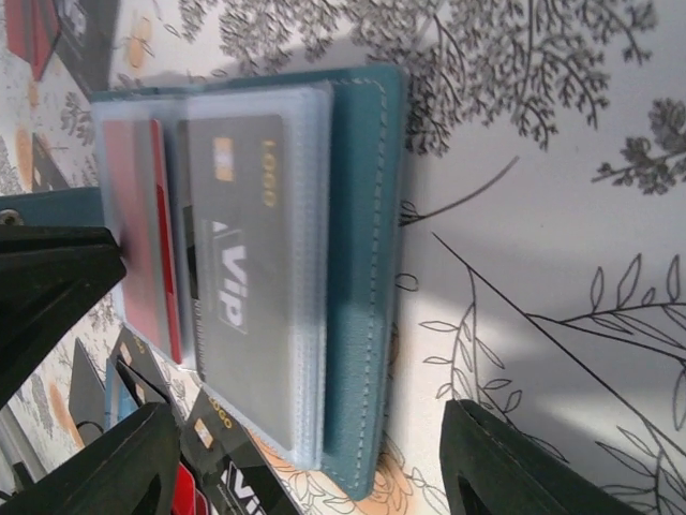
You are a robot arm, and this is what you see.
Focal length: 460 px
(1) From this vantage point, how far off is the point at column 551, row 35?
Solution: ~3.1 in
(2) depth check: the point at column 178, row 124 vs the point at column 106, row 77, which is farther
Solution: the point at column 106, row 77
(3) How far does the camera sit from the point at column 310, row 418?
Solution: ~4.5 in
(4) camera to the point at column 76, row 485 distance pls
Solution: ~2.3 in
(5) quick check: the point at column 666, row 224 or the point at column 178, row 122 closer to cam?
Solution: the point at column 666, row 224
